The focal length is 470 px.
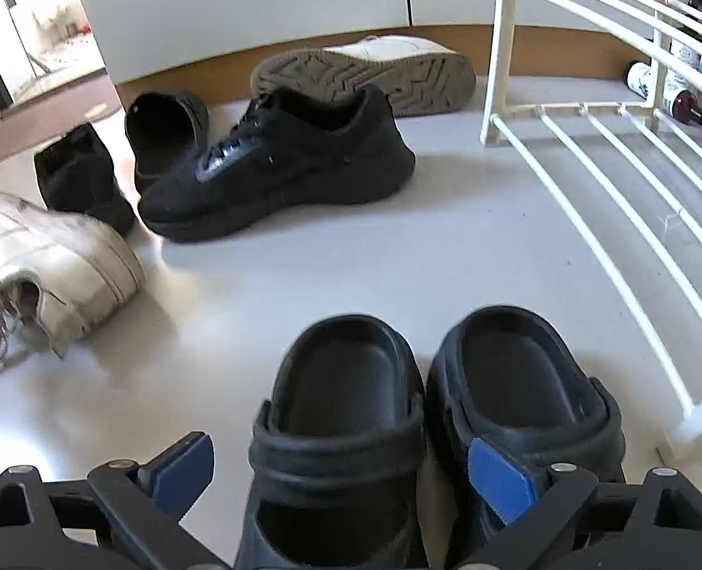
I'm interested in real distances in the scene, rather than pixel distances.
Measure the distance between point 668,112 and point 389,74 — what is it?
0.439 meters

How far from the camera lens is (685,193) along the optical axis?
1.431 feet

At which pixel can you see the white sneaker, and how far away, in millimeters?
[62,269], 345 millimeters

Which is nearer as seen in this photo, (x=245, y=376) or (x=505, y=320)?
(x=505, y=320)

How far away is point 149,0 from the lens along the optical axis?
555 mm

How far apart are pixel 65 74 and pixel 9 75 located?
22.8 centimetres

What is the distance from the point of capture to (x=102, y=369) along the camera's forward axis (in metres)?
0.368

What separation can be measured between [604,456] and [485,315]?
123mm

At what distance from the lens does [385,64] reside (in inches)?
21.29

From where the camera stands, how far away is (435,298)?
0.373 metres

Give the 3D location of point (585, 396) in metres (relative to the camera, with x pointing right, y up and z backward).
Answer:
(0.130, -0.059, -0.229)

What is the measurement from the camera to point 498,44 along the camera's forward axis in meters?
0.431

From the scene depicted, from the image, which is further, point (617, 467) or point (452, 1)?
point (452, 1)

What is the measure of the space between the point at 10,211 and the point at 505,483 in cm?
51.3

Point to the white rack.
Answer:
(633,169)

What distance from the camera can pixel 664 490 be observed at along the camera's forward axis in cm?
6.7

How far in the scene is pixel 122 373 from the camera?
1.188 feet

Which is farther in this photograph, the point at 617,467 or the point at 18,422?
the point at 18,422

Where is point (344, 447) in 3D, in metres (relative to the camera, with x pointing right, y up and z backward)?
(-0.003, -0.064, -0.178)
